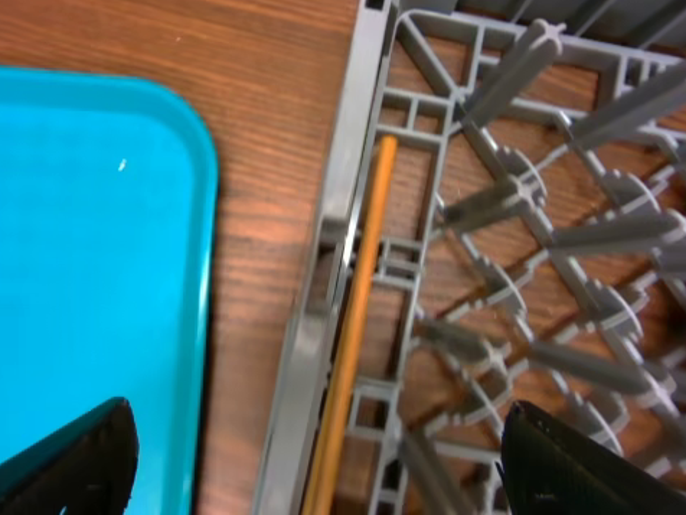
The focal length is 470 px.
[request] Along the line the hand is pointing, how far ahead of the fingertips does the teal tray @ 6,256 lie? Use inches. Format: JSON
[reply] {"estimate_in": 5.7}
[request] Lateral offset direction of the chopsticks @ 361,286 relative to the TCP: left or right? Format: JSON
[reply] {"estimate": "right"}
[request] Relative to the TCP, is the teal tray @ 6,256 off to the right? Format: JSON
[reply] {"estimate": false}
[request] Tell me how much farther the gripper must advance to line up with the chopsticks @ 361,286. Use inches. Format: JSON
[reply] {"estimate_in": 4.3}
